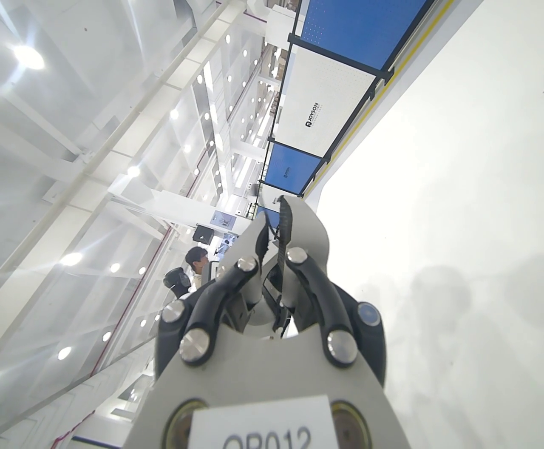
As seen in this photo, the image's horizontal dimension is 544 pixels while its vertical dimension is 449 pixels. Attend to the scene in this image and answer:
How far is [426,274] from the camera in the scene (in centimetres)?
20.9

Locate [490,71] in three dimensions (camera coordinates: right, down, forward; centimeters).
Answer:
(23.8, -15.8, 21.2)

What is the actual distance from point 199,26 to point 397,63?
26.683 feet

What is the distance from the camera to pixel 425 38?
152.2cm

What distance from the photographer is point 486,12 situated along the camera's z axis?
0.786ft

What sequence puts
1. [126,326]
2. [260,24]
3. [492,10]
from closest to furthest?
[492,10] → [126,326] → [260,24]

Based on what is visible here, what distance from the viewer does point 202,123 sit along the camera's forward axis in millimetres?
7665

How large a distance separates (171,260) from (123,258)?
1801 mm

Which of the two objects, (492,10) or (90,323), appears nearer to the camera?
(492,10)

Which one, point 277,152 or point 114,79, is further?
point 114,79

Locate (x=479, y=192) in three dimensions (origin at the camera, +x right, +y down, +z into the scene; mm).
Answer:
(196, -21, 185)

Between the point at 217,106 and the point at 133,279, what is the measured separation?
7288 mm

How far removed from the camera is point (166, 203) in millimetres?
5589

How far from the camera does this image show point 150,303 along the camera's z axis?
24.724 feet

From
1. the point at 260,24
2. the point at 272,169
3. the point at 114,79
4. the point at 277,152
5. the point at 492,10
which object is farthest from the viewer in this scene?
the point at 260,24

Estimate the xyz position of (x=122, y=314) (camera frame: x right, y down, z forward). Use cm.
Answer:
(-559.8, 364.6, 685.2)

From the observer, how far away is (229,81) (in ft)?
25.551

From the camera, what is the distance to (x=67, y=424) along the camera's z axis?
16.275 ft

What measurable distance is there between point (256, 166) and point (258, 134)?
4.378 feet

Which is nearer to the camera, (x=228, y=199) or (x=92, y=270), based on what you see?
(x=92, y=270)

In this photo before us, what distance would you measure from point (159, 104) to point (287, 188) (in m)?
4.912

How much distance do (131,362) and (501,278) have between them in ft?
32.802

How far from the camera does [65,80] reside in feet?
13.827
